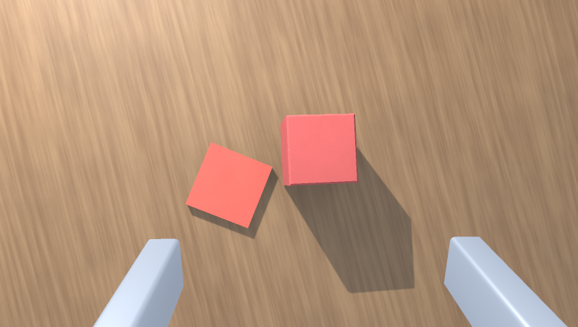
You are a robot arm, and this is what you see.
Input: Tell me the distance from the camera to the tile at pixel (229, 185).
Output: 305mm
Input: Before grasping the tile at pixel (229, 185), should you move the gripper right?
Output: no
Input: What is the depth gap between the gripper fingertips and point (19, 26), along the approach direction only?
Output: 215mm
Input: If the hand keeps moving straight where it points, how far until the fingertips are level with the block at pixel (319, 149)?
Output: 156mm
Input: Would the gripper still be short of point (180, 238) after advancing 80mm in the direction it points?
Output: yes
Input: fingertips to point (118, 169) under 410mm?
Output: yes
